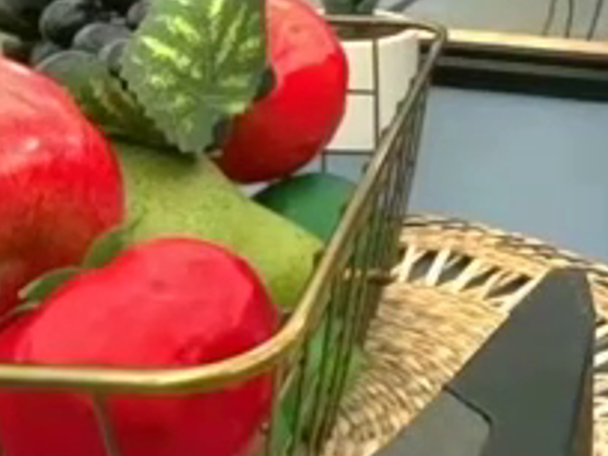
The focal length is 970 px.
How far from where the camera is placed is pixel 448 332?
42.0 centimetres

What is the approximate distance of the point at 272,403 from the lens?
0.798ft

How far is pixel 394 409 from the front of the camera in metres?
0.372

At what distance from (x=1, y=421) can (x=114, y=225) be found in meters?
0.065

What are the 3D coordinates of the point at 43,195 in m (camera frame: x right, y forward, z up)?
(-0.060, 0.247, 0.008)

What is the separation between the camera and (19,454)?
0.737 ft

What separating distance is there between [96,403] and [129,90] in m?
0.108

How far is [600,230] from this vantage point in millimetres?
514

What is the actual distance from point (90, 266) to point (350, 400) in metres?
0.151

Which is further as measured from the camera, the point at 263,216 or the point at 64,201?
the point at 263,216

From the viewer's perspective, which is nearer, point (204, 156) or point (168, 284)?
point (168, 284)

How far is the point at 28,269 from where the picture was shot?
251 millimetres

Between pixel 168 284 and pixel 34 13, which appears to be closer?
pixel 168 284

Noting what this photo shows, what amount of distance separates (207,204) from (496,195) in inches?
11.42

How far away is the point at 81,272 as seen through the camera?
0.828 ft

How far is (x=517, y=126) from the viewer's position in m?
0.666

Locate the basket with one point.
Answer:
[377, 195]

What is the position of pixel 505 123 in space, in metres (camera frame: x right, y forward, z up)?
(0.143, 0.674, 0.074)
